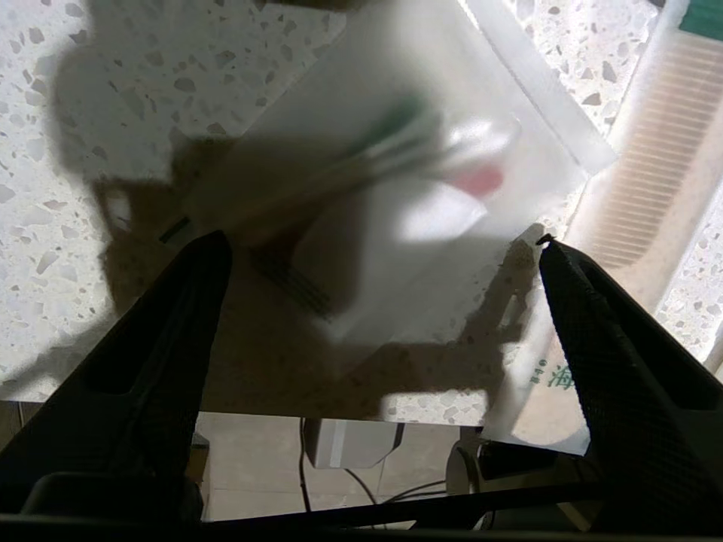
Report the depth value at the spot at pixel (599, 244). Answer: 14.0 cm
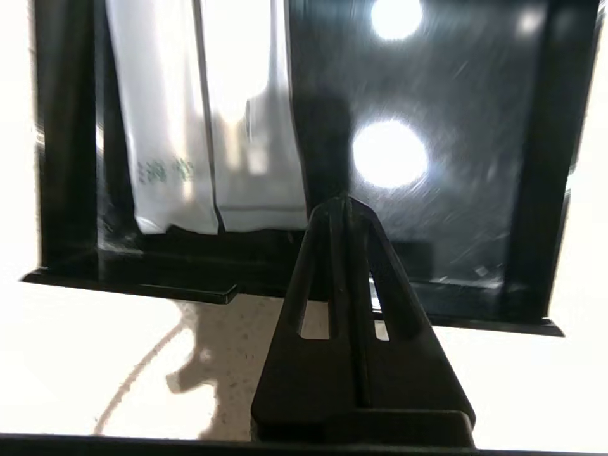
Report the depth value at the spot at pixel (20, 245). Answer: 21.9 cm
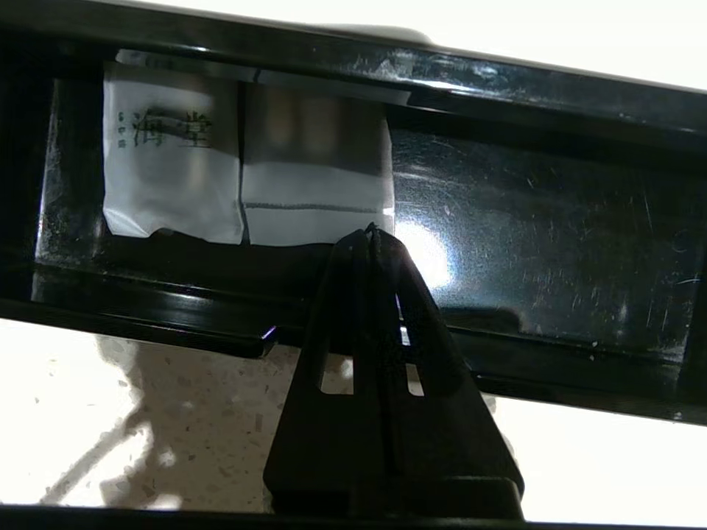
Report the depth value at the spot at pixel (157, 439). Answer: 15.7 cm
